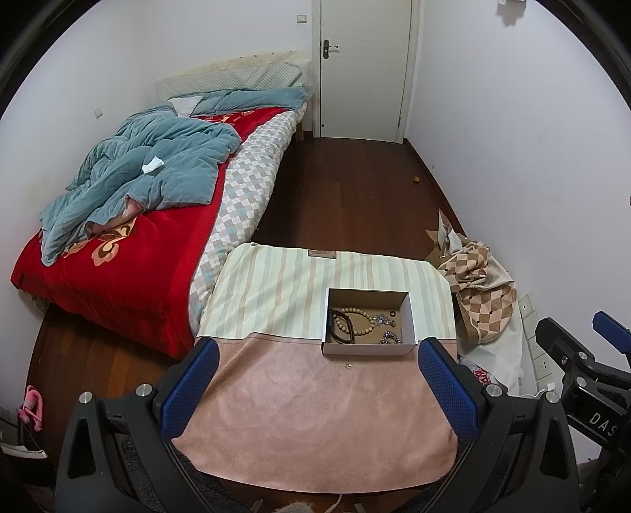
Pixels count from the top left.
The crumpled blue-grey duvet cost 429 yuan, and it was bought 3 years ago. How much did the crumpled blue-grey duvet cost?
The duvet cost 429 yuan.
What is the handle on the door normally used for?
Opening and closing the door
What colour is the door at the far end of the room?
The door is white.
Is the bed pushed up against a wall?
Yes, it is.
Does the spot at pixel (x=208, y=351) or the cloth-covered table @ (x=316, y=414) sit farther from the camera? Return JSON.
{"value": "cloth-covered table @ (x=316, y=414)"}
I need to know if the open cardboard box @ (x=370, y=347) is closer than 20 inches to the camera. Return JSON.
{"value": true}
